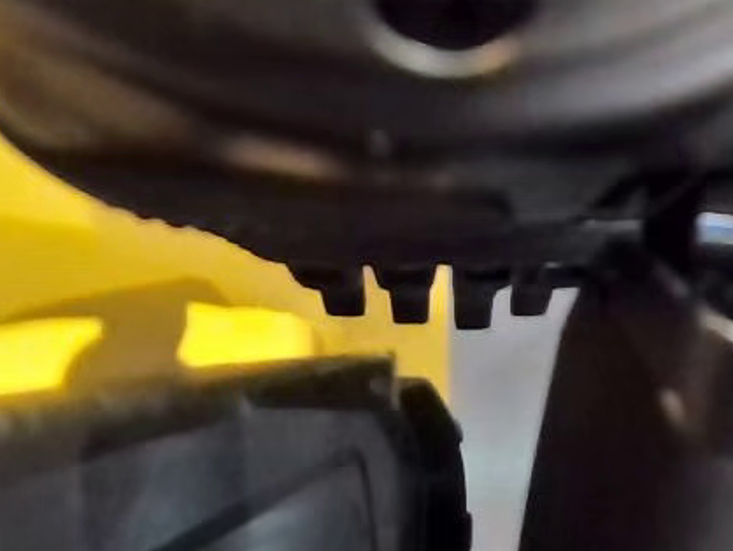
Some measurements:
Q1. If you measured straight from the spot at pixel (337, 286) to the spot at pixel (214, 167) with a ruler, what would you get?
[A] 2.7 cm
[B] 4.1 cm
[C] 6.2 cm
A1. C

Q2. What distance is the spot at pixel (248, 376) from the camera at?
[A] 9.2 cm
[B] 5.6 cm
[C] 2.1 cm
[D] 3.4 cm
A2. A

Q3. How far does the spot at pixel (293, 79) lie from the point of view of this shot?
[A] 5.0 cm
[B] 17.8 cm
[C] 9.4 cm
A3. A

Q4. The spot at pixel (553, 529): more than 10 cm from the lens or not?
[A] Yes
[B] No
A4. B

